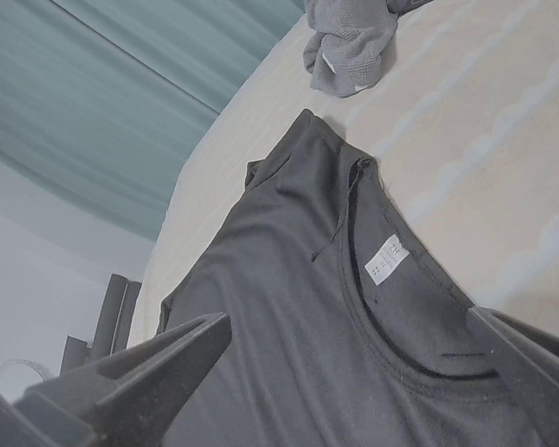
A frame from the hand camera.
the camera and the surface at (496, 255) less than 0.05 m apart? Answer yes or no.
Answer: No
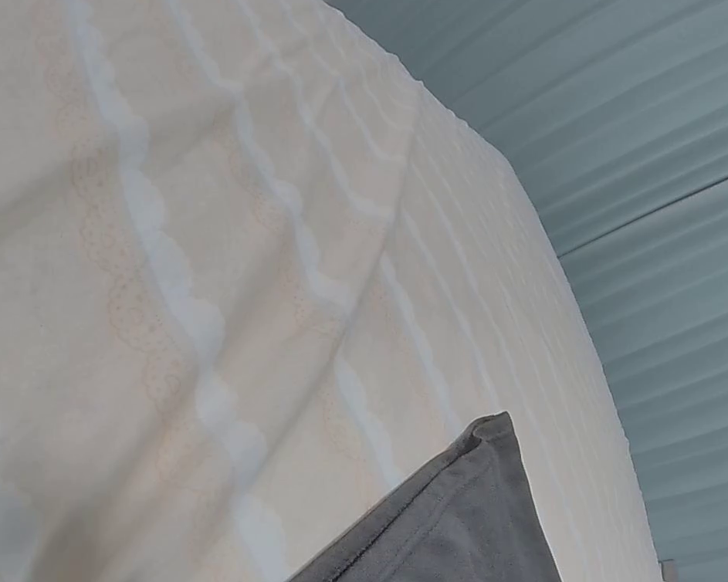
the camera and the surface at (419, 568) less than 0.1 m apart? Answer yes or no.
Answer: No
